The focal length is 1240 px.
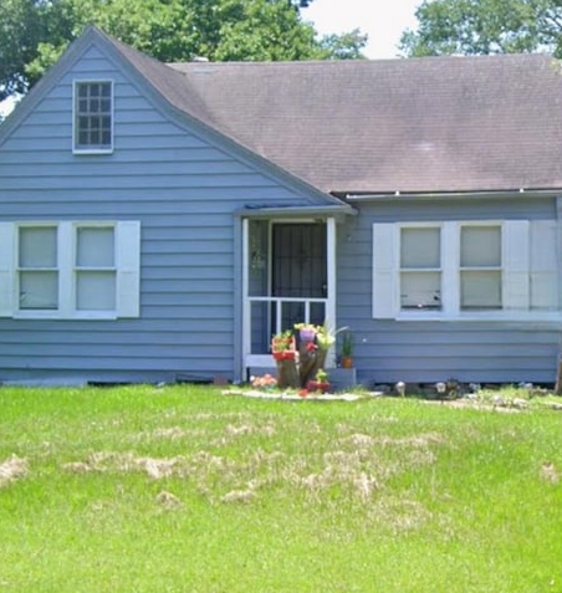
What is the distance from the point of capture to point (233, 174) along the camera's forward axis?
58.8ft

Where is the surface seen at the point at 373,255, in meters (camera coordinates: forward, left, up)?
(17.90, -1.34, 0.59)

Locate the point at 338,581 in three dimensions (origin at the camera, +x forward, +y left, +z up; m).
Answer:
(7.30, -0.34, -1.67)

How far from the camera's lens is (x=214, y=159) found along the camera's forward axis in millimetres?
17980

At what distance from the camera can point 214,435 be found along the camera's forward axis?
11.6 m

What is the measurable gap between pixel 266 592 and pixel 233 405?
24.5 ft

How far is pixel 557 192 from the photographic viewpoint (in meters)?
16.9

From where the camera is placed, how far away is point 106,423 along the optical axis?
42.3ft

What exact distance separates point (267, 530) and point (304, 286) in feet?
35.3

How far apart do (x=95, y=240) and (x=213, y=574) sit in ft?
38.7

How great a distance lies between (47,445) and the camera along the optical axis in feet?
36.8

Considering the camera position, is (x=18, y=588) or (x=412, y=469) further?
(x=412, y=469)

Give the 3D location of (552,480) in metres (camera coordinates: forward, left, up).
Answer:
(10.05, -2.21, -1.50)

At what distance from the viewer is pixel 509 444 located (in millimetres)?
11430

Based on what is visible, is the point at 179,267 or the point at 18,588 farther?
the point at 179,267

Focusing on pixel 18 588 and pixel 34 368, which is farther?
pixel 34 368

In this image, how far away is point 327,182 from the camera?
721 inches

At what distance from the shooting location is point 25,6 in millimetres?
38294

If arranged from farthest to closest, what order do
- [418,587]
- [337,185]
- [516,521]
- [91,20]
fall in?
[91,20] → [337,185] → [516,521] → [418,587]

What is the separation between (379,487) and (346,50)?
35.6 metres

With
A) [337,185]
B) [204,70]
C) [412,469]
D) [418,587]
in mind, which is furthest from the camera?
[204,70]

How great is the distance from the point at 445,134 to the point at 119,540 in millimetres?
11829

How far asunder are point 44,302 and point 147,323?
171cm
